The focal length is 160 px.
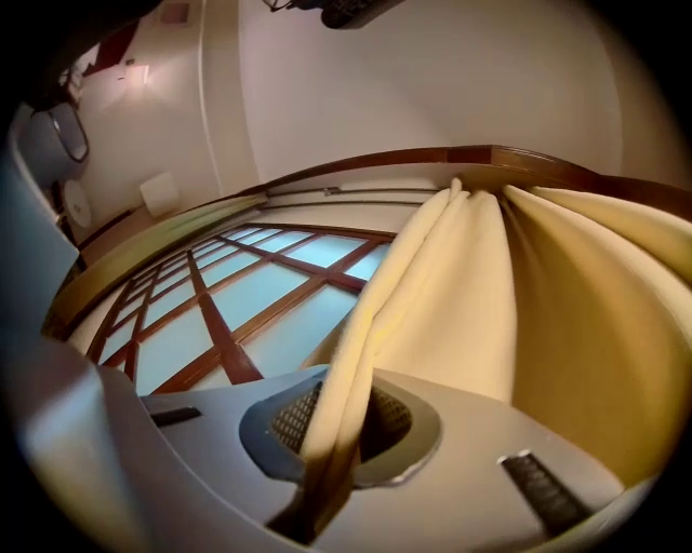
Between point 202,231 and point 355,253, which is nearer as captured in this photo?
point 355,253

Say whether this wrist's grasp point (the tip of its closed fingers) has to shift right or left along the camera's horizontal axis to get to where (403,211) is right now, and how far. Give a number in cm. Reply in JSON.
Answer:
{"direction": "right", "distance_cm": 28.8}

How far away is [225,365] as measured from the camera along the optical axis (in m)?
0.211

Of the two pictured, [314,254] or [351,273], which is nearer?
[351,273]

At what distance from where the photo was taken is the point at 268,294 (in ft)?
1.217

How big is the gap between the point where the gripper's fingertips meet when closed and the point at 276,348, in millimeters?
184

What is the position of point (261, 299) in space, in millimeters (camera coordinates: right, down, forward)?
(-204, 50, 355)

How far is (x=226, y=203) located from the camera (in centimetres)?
125.8

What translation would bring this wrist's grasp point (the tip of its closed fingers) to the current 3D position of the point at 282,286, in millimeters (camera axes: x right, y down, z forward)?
(-156, -32, 285)

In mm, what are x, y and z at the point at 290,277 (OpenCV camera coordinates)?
(-155, -3, 425)

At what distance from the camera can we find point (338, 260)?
0.457 m

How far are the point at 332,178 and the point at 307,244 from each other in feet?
2.293

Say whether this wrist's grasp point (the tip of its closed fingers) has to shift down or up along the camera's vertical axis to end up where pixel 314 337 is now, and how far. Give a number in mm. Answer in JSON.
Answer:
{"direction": "down", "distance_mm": 44}

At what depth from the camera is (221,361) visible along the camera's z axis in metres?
0.217

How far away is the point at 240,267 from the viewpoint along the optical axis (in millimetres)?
529

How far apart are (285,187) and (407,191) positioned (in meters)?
1.113

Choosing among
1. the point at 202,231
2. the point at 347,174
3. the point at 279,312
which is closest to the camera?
the point at 279,312

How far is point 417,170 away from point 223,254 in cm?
104.1

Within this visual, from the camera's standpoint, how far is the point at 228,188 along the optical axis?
1820 mm

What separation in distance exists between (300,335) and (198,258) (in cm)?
94.3

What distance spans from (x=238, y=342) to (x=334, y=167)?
3.231 ft

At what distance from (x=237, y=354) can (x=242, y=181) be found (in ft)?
8.747

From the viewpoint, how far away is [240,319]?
0.305 metres

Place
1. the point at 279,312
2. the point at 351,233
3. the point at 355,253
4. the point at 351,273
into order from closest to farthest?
the point at 279,312 → the point at 351,273 → the point at 355,253 → the point at 351,233

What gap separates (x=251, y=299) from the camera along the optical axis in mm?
361

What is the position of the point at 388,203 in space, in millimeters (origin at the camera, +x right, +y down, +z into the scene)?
(243, -447, 910)

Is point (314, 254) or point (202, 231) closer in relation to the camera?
point (314, 254)
